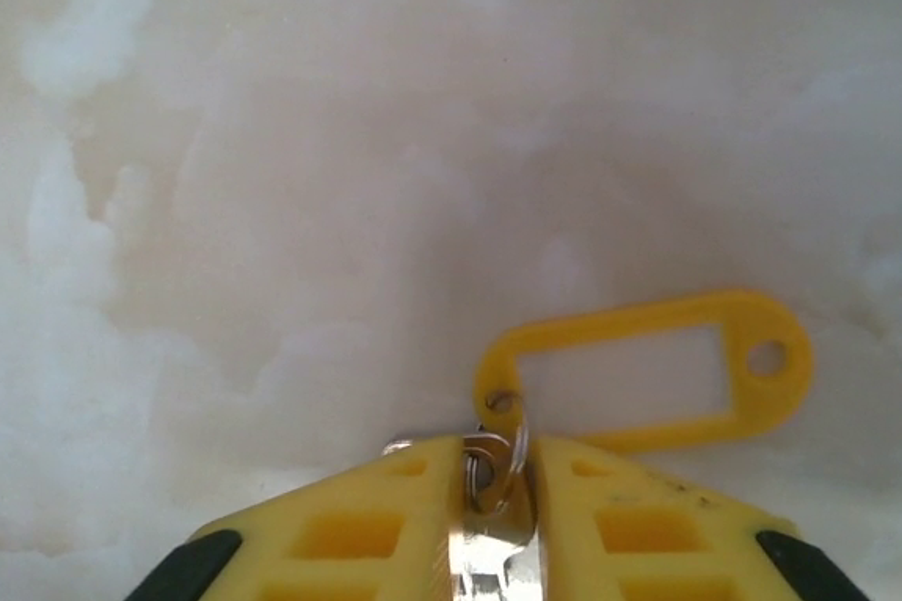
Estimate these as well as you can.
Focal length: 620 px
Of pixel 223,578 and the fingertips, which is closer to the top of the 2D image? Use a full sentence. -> The fingertips are closer to the top edge than pixel 223,578.
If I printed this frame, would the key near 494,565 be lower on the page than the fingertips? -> Yes.
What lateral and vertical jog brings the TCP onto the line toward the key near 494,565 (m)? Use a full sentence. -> Getting the TCP in line with the key near 494,565 takes 0.001 meters to the left and 0.017 meters down.
